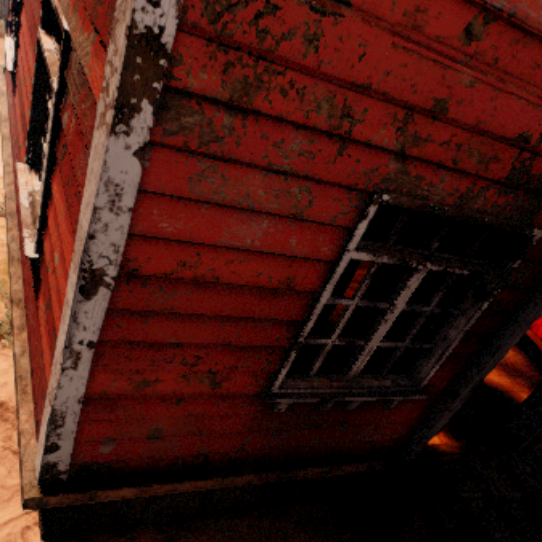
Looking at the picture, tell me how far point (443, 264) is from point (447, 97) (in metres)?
1.04

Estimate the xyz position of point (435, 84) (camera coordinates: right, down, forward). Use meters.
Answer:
(0.73, -0.81, 2.48)

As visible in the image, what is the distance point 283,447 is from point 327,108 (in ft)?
8.51

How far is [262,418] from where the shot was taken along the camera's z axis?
3.58 meters

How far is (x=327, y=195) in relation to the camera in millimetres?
2629

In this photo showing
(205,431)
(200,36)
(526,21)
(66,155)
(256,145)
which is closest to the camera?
(200,36)

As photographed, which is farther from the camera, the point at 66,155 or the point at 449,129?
the point at 66,155

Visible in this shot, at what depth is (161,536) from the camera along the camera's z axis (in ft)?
13.3

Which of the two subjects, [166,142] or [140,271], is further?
[140,271]

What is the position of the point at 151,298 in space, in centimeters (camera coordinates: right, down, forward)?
(-60, 15, 257)

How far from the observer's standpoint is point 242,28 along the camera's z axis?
6.61ft

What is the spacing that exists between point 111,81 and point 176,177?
0.44m

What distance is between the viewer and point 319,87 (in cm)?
229

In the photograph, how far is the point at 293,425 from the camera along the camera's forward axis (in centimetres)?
376

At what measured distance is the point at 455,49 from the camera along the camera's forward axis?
8.01 ft

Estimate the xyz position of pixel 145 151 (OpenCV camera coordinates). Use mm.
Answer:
(-503, -458, 2113)

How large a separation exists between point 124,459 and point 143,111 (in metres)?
2.26

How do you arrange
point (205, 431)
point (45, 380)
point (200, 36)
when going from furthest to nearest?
point (205, 431) → point (45, 380) → point (200, 36)

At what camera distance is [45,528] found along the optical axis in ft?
11.7

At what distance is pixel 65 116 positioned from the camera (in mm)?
3001

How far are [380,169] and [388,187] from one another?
122 millimetres

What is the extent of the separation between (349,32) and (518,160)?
1.36 meters

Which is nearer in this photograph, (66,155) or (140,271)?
(140,271)
